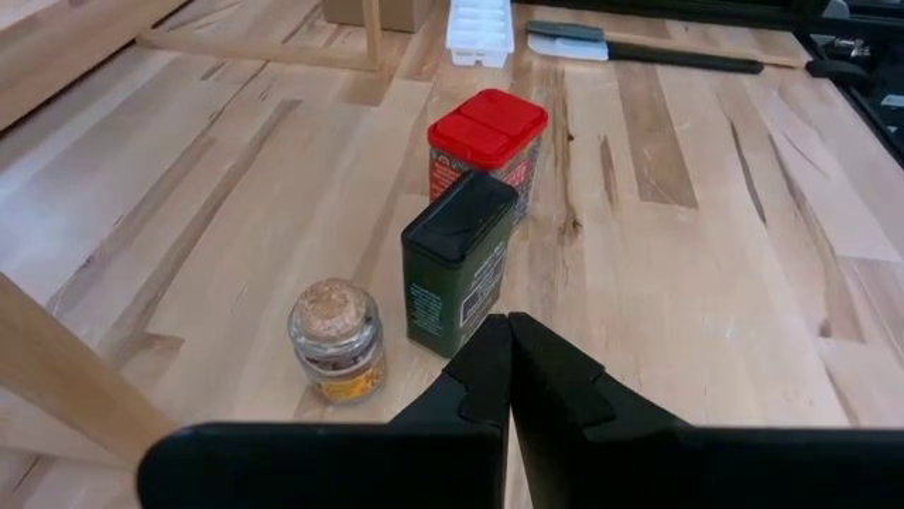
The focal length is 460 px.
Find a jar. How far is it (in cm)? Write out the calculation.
Position in the image: (334, 318)
Edges: (296, 355), (381, 326)
Size in pixels = √((381 - 296)² + (355 - 326)²) = 90 px
Real size ≈ 3.8 cm
Depth = focal length × real size / size in pixels = 460 × 3.8 / 90 = 19.4 cm
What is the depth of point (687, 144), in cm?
39.1
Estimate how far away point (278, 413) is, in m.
0.223
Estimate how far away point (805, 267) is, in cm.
30.3
